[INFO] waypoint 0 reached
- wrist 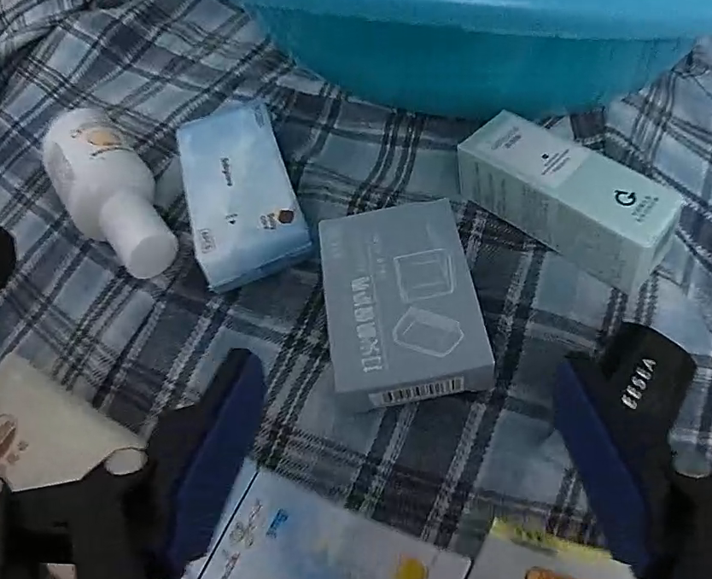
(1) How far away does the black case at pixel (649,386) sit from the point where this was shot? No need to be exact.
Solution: 13 centimeters
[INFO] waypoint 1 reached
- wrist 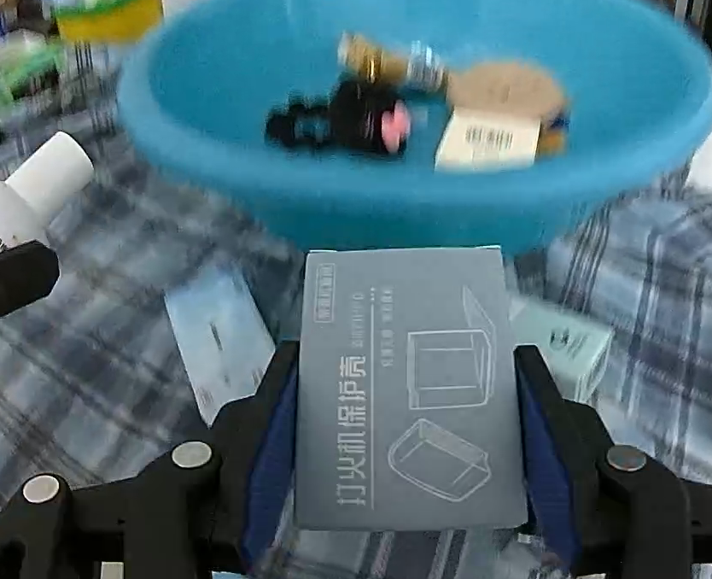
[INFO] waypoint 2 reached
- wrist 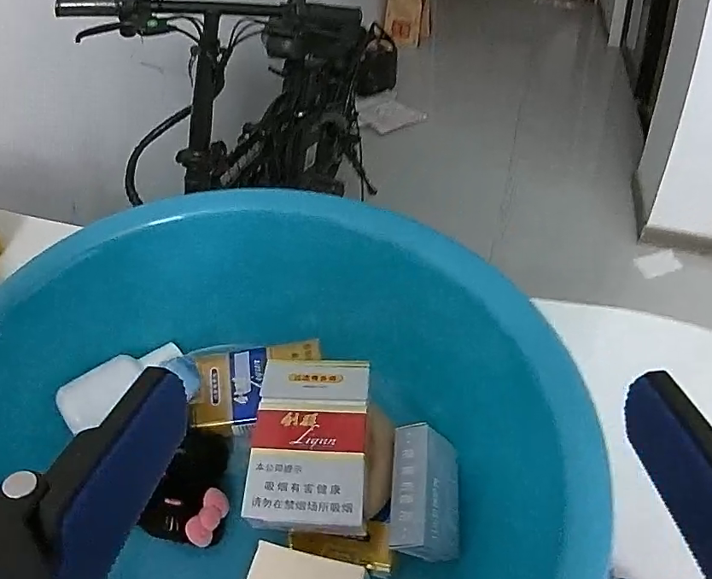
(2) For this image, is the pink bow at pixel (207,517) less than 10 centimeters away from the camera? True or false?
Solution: false
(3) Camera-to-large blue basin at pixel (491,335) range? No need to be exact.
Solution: 25 centimeters
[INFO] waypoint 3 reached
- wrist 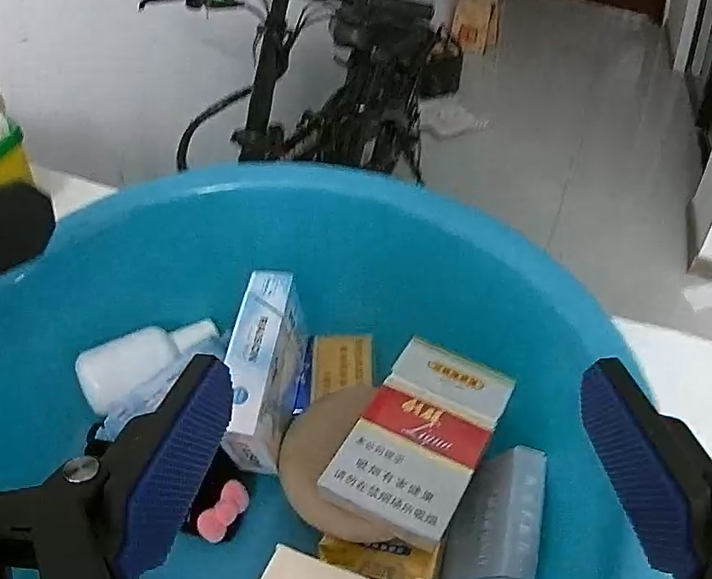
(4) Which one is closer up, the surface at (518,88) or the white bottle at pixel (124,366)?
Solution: the white bottle at pixel (124,366)
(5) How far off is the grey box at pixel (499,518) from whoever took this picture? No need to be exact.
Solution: 21 centimeters
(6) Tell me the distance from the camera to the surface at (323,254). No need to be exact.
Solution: 30 centimeters
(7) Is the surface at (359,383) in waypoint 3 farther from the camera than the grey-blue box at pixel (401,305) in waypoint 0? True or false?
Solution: true
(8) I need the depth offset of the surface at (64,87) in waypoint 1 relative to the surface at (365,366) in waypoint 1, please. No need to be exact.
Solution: 31 centimeters
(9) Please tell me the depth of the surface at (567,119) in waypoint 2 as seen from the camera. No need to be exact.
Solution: 197 centimeters
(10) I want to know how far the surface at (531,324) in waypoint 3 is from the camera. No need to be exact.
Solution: 24 centimeters
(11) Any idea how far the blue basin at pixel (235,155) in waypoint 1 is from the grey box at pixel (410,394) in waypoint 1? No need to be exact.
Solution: 12 centimeters
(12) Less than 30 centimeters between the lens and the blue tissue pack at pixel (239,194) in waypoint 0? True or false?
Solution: true
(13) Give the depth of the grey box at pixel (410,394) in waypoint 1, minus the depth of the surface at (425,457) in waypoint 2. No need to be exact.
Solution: -14 centimeters
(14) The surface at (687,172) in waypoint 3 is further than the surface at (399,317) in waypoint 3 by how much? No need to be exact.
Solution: 141 centimeters
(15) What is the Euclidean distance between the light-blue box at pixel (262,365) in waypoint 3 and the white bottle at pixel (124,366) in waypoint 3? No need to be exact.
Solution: 10 centimeters
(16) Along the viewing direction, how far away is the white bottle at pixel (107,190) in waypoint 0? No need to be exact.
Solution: 19 centimeters
